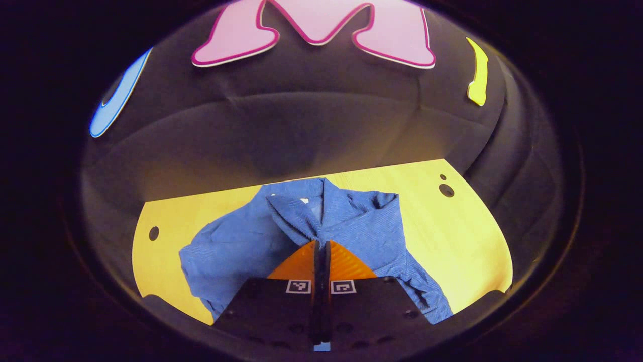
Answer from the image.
At what distance from the camera does the pale wooden worktop at pixel (x=452, y=236) appear, in centimeters?
26.8 centimetres
Depth of pixel (x=453, y=176) from the viewer, in centimeters?
40.8 centimetres
depth from camera for pixel (x=332, y=232)
I need it in centimeters.
27.5 centimetres
Tell me the distance from the viewpoint to pixel (x=259, y=196). I need it in centimeters.
33.6 centimetres
camera distance: pixel (x=224, y=210) less than pixel (x=360, y=104)?
no
Can you measure pixel (x=259, y=196) to the pale wooden worktop at pixel (x=452, y=236), in centimeters?
46.9 centimetres
camera to pixel (x=204, y=104) longer than camera to pixel (x=285, y=291)?
yes
